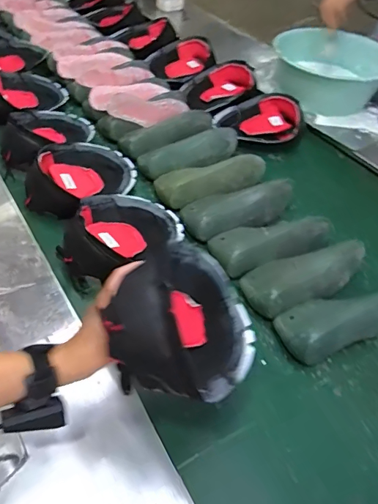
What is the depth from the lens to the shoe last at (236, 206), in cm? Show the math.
Opposite edges: (184, 225), (292, 193)
Actual size parallel to the image plane: about 22.3 cm
Size in the image = sqrt((292 - 184)^2 + (225 - 193)^2) = 113 px
Focal length: about 430 px
Distance = focal length * actual size / size in the image = 430 * 22.3 / 113 = 84.9 cm
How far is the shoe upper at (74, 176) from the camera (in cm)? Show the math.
Opposite edges: (24, 186), (137, 174)
Actual size parallel to the image plane: about 23.5 cm
Size in the image = sqrt((137 - 24)^2 + (186 - 174)^2) = 114 px
Distance = focal length * actual size / size in the image = 430 * 23.5 / 114 = 88.6 cm
